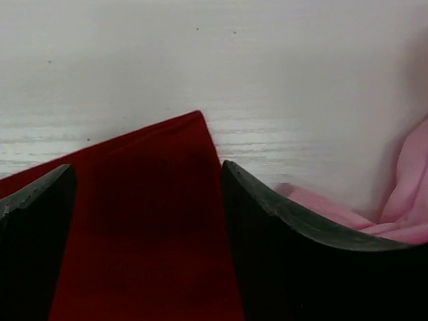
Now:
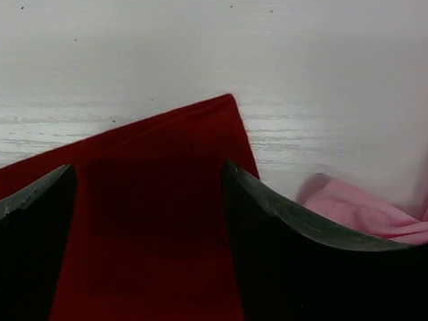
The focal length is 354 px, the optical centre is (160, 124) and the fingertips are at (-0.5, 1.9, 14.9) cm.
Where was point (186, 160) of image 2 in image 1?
[159, 175]
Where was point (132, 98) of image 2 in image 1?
[106, 117]
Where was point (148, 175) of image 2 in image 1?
[123, 190]
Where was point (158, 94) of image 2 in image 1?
[130, 113]
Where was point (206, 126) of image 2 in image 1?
[177, 141]
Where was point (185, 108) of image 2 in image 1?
[156, 125]
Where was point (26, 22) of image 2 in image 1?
[0, 46]
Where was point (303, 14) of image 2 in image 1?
[265, 35]
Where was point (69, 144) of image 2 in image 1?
[46, 163]
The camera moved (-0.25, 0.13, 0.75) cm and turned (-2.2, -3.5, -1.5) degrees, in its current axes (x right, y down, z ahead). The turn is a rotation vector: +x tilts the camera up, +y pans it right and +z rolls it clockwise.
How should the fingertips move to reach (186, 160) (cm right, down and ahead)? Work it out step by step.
Match in image 1: (159, 175)
Lens distortion: small
Corrected for the turn = (159, 175) rotated by (2.2, 3.5, 1.5) degrees = (179, 162)
Parallax in x = 179 − 186 = -7 px, too small to triangulate
Depth by eye ≈ 16.0 cm
Right of the camera = (x − centre x) × depth / focal length = (186 − 160) × 16.0 / 354 = 1.2 cm
Down from the camera = (y − centre y) × depth / focal length = (160 − 124) × 16.0 / 354 = 1.6 cm
Offset = (right, down, depth) − fingertips = (1.2, 1.6, 16.0) − (-0.5, 1.9, 14.9) = (1.7, -0.3, 1.1) cm
Between the fingers? maybe
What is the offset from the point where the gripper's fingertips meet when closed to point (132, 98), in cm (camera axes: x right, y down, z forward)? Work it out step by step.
Match in image 1: (106, 117)
Lens distortion: small
Corrected for the turn = (106, 117) rotated by (2.2, 3.5, 1.5) degrees = (128, 102)
Parallax in x = 128 − 132 = -4 px, too small to triangulate
Depth by eye ≈ 16.4 cm
Right of the camera = (x − centre x) × depth / focal length = (132 − 160) × 16.4 / 354 = -1.3 cm
Down from the camera = (y − centre y) × depth / focal length = (98 − 124) × 16.4 / 354 = -1.2 cm
Offset = (right, down, depth) − fingertips = (-1.3, -1.2, 16.4) − (-0.5, 1.9, 14.9) = (-0.8, -3.1, 1.5) cm
Between the fingers? no
